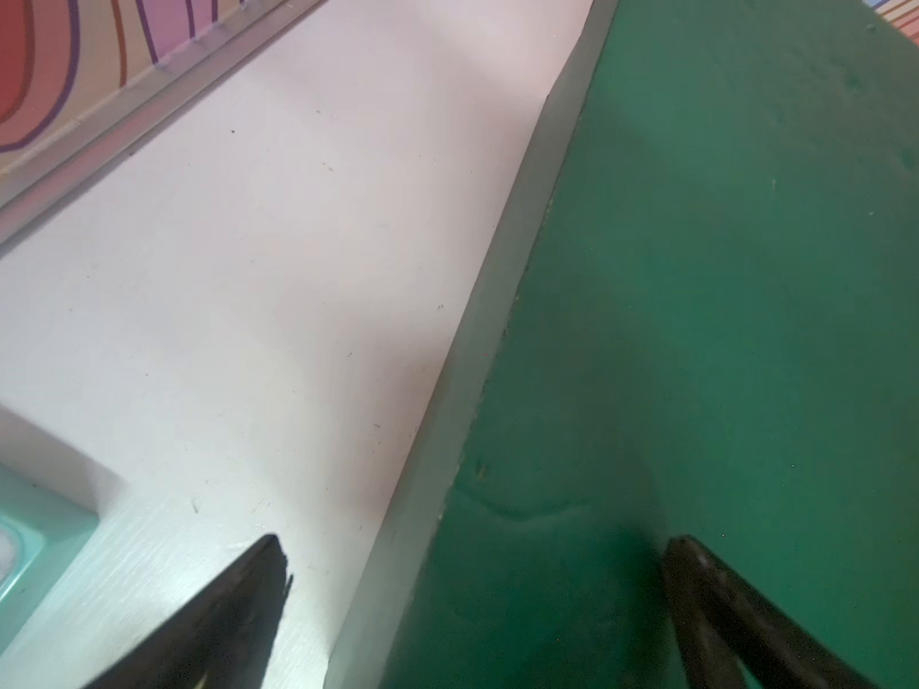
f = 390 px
claw tip to the lid seen at (752,358) distance	0.096 meters
